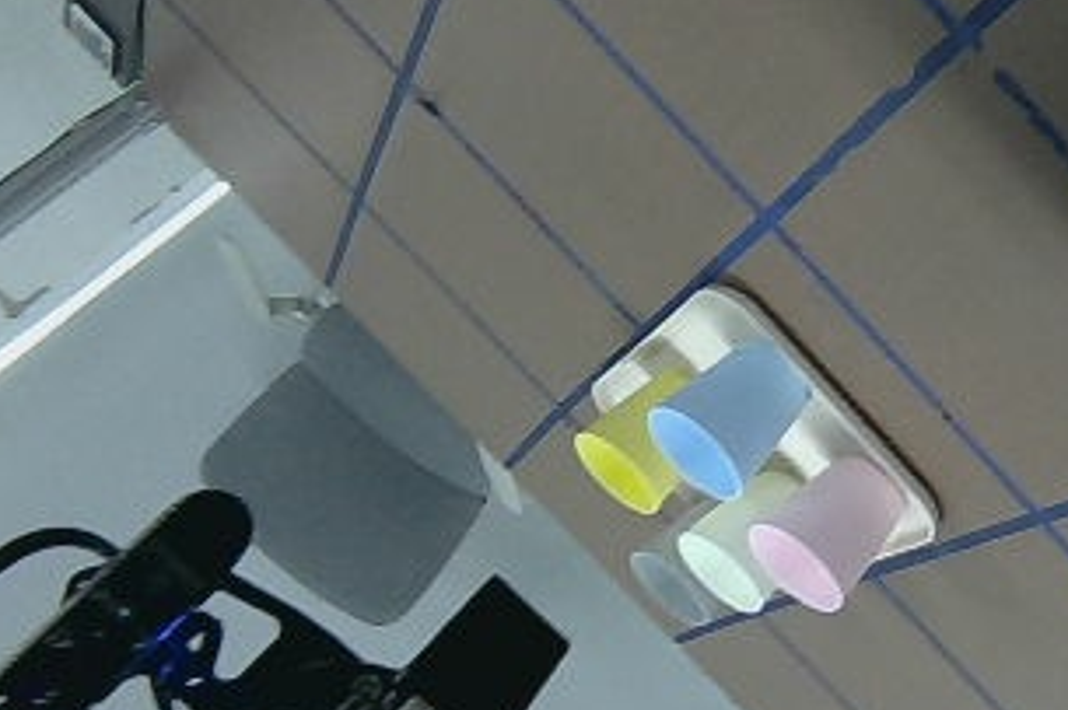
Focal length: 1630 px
<question>Tell me how wide the cup at pixel (831,529) is. Answer in centimeters. A rough figure will do.</question>
<answer>6 cm.</answer>
<question>How long is the cup at pixel (831,529), measured along its longest visible side? Answer in centimeters. A rough figure will do.</question>
<answer>10 cm.</answer>
